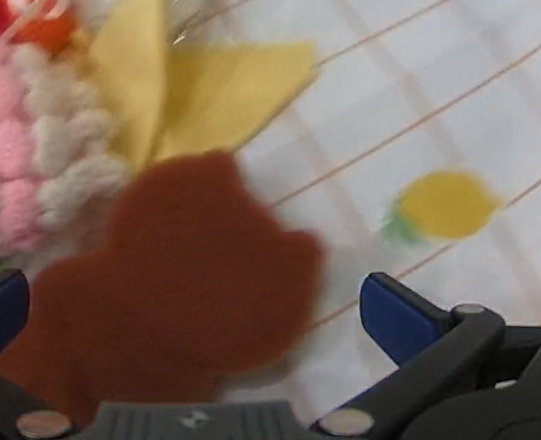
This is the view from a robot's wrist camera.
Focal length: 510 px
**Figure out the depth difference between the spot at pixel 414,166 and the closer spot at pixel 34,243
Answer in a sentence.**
It's 2.8 centimeters deeper.

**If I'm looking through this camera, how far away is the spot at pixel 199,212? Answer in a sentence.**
I'd say 17.1 centimeters.

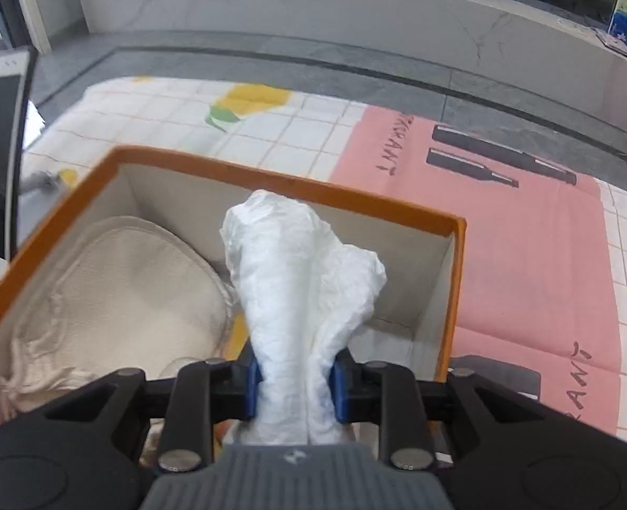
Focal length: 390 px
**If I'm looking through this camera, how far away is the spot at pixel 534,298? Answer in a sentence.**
I'd say 27.9 centimeters.

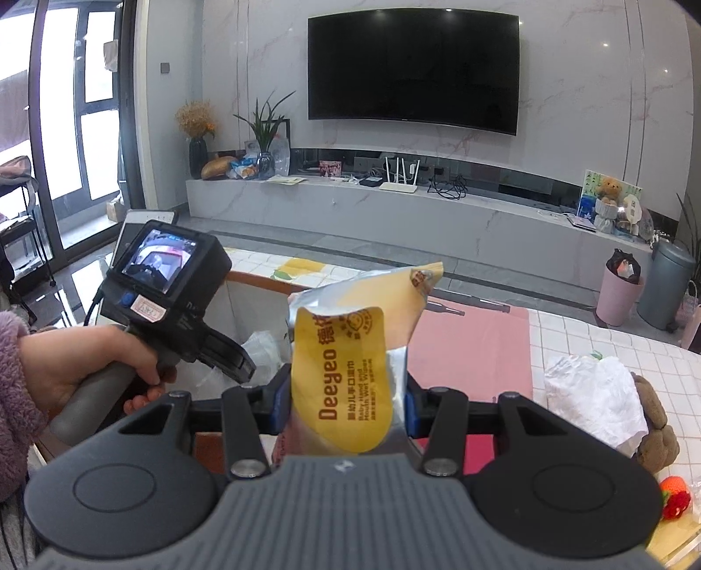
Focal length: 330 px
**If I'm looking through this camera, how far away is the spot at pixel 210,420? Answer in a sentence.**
I'd say 8.1 centimeters.

